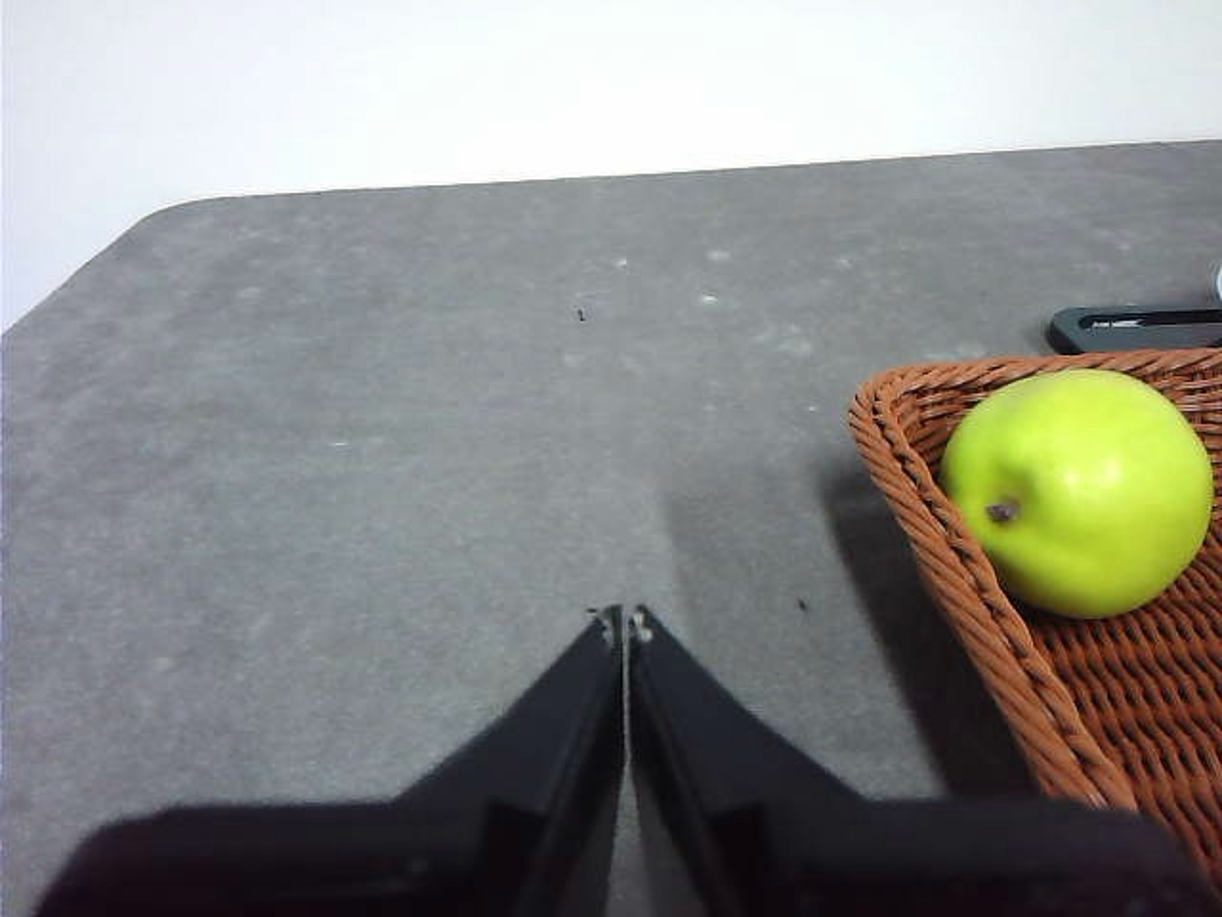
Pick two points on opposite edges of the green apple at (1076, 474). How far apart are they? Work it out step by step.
True size ~ 7.1 cm
Endpoints: (1010, 383), (1162, 593)
Size in pixels = sqrt((1162 - 1010)**2 + (593 - 383)**2) = 259 px
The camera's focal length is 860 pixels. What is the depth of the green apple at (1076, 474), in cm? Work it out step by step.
Distance = focal length * true size / size in pixels = 860 * 7.1 / 259 = 23.6 cm
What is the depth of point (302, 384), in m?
0.435
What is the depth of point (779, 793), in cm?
7.9
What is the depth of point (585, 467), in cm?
36.9
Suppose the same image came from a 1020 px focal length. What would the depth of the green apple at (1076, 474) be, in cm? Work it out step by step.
Distance = focal length * true size / size in pixels = 1020 * 7.1 / 259 = 28.0 cm
